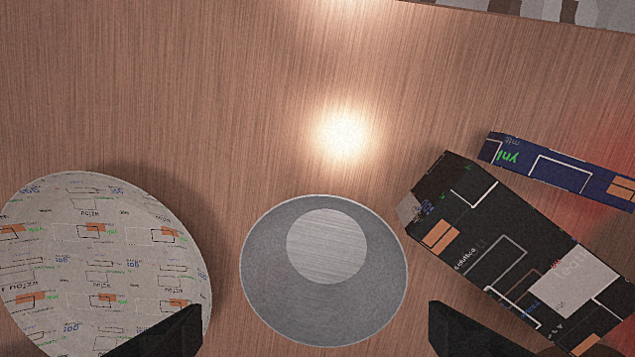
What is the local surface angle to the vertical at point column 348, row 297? 34 deg
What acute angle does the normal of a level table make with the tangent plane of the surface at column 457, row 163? 0 deg
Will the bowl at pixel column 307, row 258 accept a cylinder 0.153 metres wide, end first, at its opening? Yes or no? no
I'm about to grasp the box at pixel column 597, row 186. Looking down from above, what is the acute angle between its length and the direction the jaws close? 19 deg
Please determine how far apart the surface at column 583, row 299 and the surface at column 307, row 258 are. 0.153 metres
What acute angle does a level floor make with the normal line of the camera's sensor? 76 deg
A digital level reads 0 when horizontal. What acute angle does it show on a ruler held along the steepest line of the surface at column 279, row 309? 65 deg
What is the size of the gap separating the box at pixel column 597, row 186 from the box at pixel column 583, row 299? 0.007 metres
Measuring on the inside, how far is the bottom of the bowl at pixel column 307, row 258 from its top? 0.036 metres
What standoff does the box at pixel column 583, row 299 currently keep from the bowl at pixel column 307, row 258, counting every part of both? 0.005 metres
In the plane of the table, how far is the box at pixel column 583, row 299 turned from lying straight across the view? 36 deg
